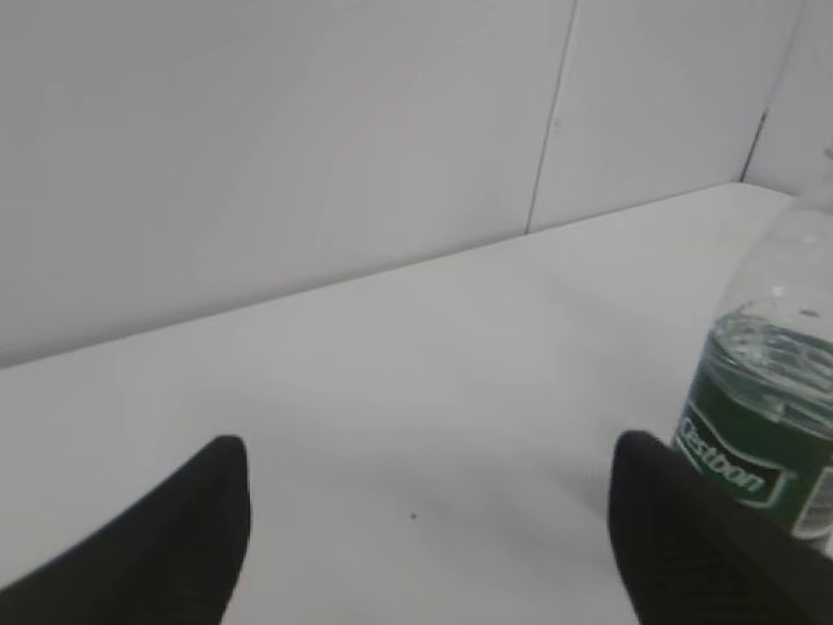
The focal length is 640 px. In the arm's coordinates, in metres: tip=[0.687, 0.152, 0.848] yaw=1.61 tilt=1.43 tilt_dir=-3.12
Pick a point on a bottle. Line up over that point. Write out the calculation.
Bottle: pixel (756, 422)
Going straight down, the gripper lands: below the picture
Offset right in the picture ≈ 0.106 m
Offset up in the picture ≈ 0.068 m
Picture right, in the arm's axes = (cos(yaw), sin(yaw)) = (cos(1.61), sin(1.61)) = (-0.039, 0.999)
Picture up, in the arm's axes = (-sin(yaw), cos(yaw)) = (-0.999, -0.039)
Move = offset right × picture right + offset up × picture up = 0.106 × (-0.039, 0.999) + 0.068 × (-0.999, -0.039) = (-0.072, 0.103) m
New position = tip + move = (0.687, 0.152) + (-0.072, 0.103) = (0.615, 0.255) m
Length of the move = √((-0.072)² + 0.103²) = 0.126 m
Lined up before the move (within 0.02 m)? 0.126 ≥ 0.02, so no
